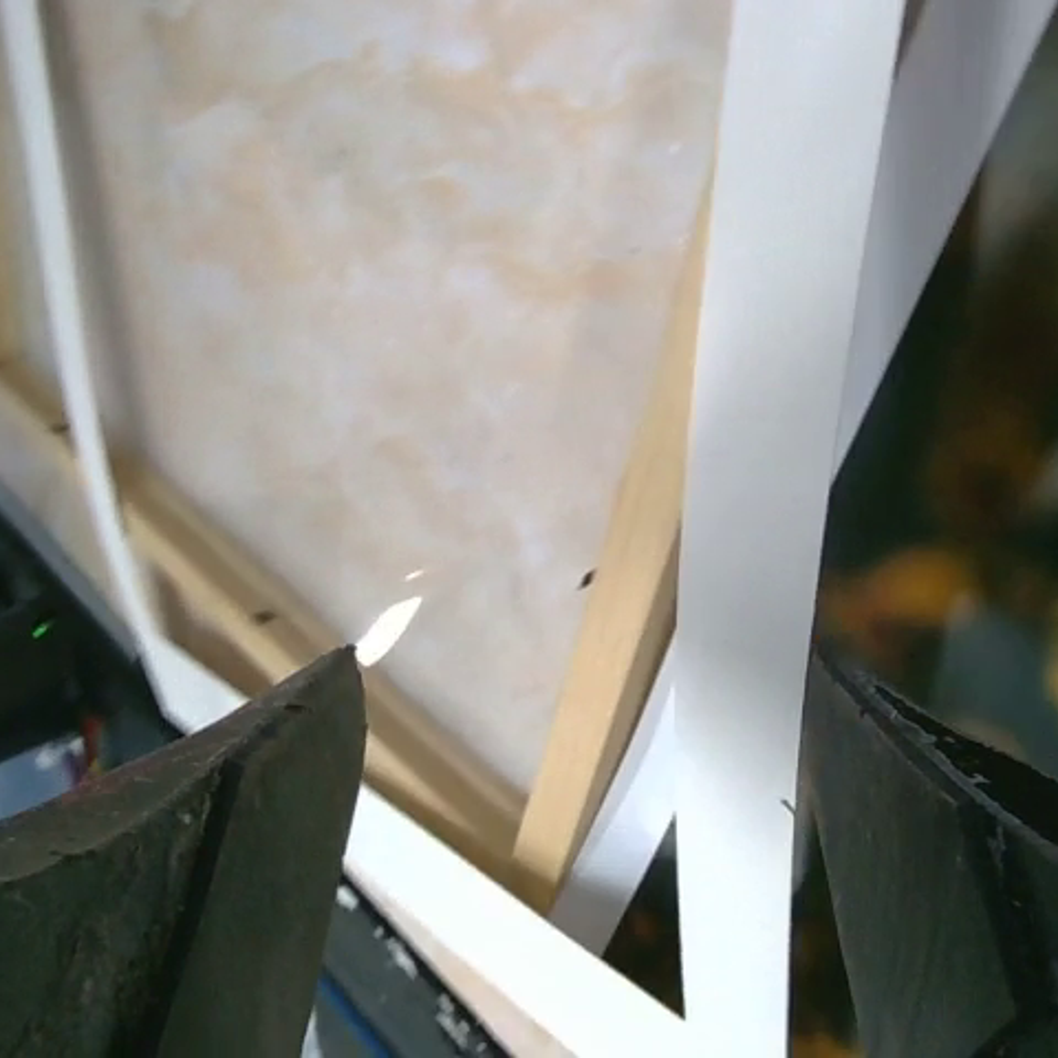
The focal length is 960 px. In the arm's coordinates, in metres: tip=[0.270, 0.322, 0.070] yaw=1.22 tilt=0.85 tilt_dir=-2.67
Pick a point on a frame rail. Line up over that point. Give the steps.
Frame rail: pixel (633, 618)
Spot straight below the gripper: (757, 574)
Gap right in the picture ~ -0.021 m
Gap up in the picture ~ -0.012 m
Picture right, in the arm's axes = (cos(yaw), sin(yaw)) = (cos(1.22), sin(1.22)) = (0.344, 0.939)
Picture up, in the arm's axes = (-sin(yaw), cos(yaw)) = (-0.939, 0.344)
Move = gap right * picture right + gap up * picture up = -0.021 * (0.344, 0.939) + (-0.012) * (-0.939, 0.344) = (0.004, -0.024) m
New position = tip + move = (0.270, 0.322) + (0.004, -0.024) = (0.274, 0.298) m
Distance to move = sqrt(0.004**2 + (-0.024)**2) = 0.024 m
Already lined up (within 0.02 m)? 0.024 >= 0.02, so no
